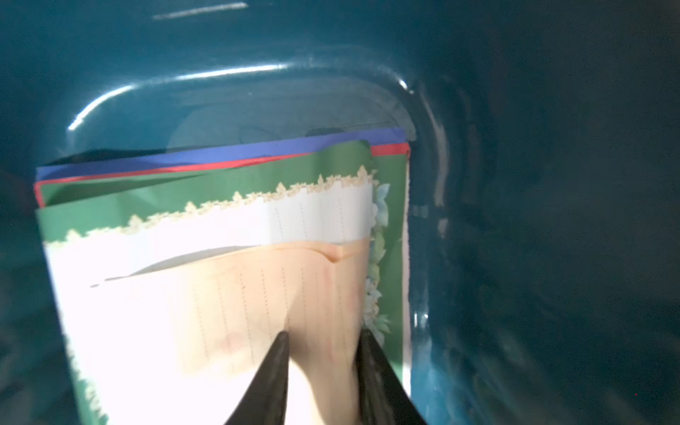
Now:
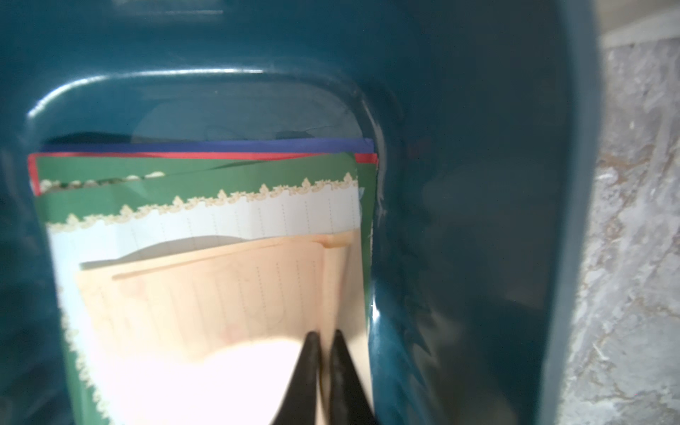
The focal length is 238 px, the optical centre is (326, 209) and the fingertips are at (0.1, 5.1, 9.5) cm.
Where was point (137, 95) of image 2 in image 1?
[172, 102]
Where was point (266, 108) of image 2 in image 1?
[305, 108]
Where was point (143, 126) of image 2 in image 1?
[177, 135]
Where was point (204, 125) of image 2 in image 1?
[239, 130]
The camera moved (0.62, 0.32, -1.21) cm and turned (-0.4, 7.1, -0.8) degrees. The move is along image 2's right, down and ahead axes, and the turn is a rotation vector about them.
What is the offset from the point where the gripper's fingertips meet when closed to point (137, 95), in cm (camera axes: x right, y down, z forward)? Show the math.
In image 1: (172, 102)
Lens distortion: small
Without the rotation = (172, 102) rotated by (0.4, -7.1, 0.8) degrees = (127, 87)
Shift in x = 127 − 137 = -10 px
Pixels from centre = 127 − 326 = -199 px
Depth = (focal length × move right − pixels from centre × move ahead) ÷ shift = (238 × 0.62 − (-199) × (-1.21)) ÷ (-10) = (147.56 − 240.79) ÷ (-10) = -93.23 ÷ (-10) = 9.3 cm
Right of the camera ≈ -7.4 cm
Down from the camera ≈ -4.2 cm
From the fingertips = (right, down, depth) − fingertips = (-7.4, -4.2, 9.3) − (0.1, 5.1, 9.5) = (-7.5, -9.3, -0.2) cm
Would closing now pinch that exact spot? no
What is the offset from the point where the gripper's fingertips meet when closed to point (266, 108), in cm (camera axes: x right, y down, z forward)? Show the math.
In image 1: (305, 108)
Lens distortion: small
Without the rotation = (305, 108) rotated by (0.4, -7.1, 0.8) degrees = (276, 104)
Shift in x = 276 − 266 = 10 px
Pixels from centre = 276 − 326 = -50 px
Depth = (focal length × move right − pixels from centre × move ahead) ÷ shift = (238 × 0.62 − (-50) × (-1.21)) ÷ 10 = (147.56 − 60.5) ÷ 10 = 87.06 ÷ 10 = 8.7 cm
Right of the camera ≈ -2.2 cm
Down from the camera ≈ -3.5 cm
From the fingertips = (right, down, depth) − fingertips = (-2.2, -3.5, 8.7) − (0.1, 5.1, 9.5) = (-2.3, -8.6, -0.8) cm
Would closing now pinch that exact spot? no
